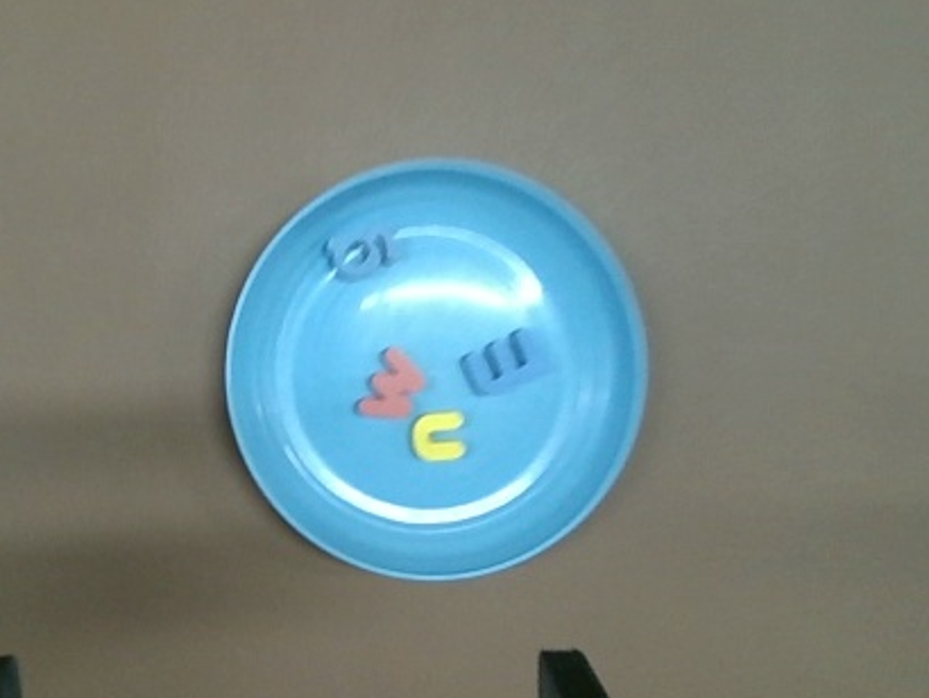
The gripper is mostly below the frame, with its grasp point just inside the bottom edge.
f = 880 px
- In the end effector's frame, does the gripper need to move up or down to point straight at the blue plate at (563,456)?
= down
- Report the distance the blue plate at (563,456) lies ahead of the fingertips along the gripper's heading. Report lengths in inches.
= 10.3
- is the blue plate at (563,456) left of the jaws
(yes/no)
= No
